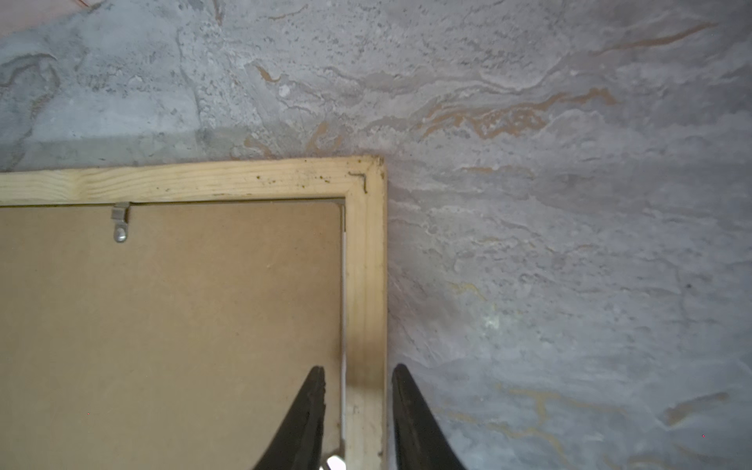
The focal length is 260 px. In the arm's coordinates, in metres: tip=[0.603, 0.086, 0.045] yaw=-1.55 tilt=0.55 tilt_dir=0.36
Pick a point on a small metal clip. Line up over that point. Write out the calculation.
Small metal clip: pixel (121, 208)
Going straight down, the gripper lands at: (359, 369)
Gap right in the picture ≈ -0.122 m
Gap up in the picture ≈ 0.064 m
Picture right, in the arm's axes = (cos(yaw), sin(yaw)) = (cos(-1.55), sin(-1.55)) = (0.021, -1.000)
Picture up, in the arm's axes = (-sin(yaw), cos(yaw)) = (1.000, 0.021)
Move = gap right * picture right + gap up * picture up = -0.122 * (0.021, -1.000) + 0.064 * (1.000, 0.021) = (0.061, 0.123) m
Goal = tip + move = (0.603, 0.086) + (0.061, 0.123) = (0.664, 0.209) m
Length of the move = sqrt(0.061^2 + 0.123^2) = 0.137 m
Already lined up (within 0.02 m)? 0.137 >= 0.02, so no
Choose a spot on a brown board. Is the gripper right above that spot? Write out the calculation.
Brown board: pixel (165, 335)
Going straight down, the gripper lands at: (359, 369)
Gap right in the picture ≈ -0.099 m
Gap up in the picture ≈ 0.004 m
Picture right, in the arm's axes = (cos(yaw), sin(yaw)) = (cos(-1.55), sin(-1.55)) = (0.021, -1.000)
Picture up, in the arm's axes = (-sin(yaw), cos(yaw)) = (1.000, 0.021)
Move = gap right * picture right + gap up * picture up = -0.099 * (0.021, -1.000) + 0.004 * (1.000, 0.021) = (0.002, 0.099) m
Goal = tip + move = (0.603, 0.086) + (0.002, 0.099) = (0.605, 0.185) m
Length of the move = sqrt(0.002^2 + 0.099^2) = 0.099 m
Lined up (within 0.02 m)? 0.099 >= 0.02, so no
